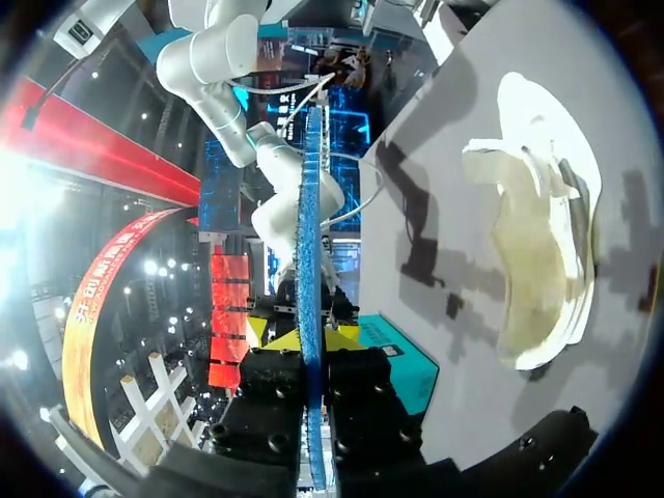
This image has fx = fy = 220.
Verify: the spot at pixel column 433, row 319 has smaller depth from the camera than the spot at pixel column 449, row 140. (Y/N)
N
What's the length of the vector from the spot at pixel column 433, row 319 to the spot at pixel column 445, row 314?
Roughly 0.05m.
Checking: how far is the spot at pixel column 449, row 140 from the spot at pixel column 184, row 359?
I get 6.13m.
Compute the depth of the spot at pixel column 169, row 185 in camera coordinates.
Somewhere near 3.36m.
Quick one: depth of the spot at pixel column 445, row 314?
Roughly 0.36m from the viewpoint.
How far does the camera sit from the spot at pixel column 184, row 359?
Approximately 4.14m.
